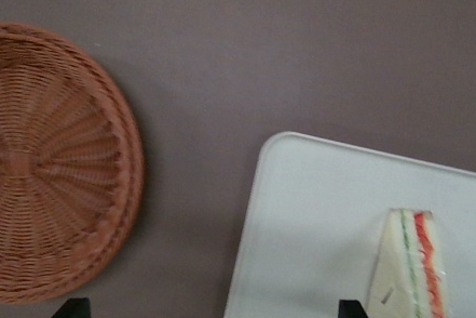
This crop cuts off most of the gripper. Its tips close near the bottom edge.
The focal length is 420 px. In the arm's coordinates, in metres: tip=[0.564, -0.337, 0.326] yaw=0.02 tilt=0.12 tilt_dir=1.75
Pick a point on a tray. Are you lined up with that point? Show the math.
Tray: at (324, 194)
Going straight down, the gripper lands at: (242, 201)
Offset right in the image ≈ 0.094 m
Offset up in the image ≈ 0.008 m
Image right, in the arm's axes = (cos(yaw), sin(yaw)) = (cos(0.02), sin(0.02)) = (1.000, 0.020)
Image up, in the arm's axes = (-sin(yaw), cos(yaw)) = (-0.020, 1.000)
Move = offset right × image right + offset up × image up = 0.094 × (1.000, 0.020) + 0.008 × (-0.020, 1.000) = (0.094, 0.010) m
Target = tip + move = (0.564, -0.337) + (0.094, 0.010) = (0.658, -0.327) m
Distance to move = √(0.094² + 0.010²) = 0.095 m
Lined up (within 0.02 m)? 0.095 ≥ 0.02, so no
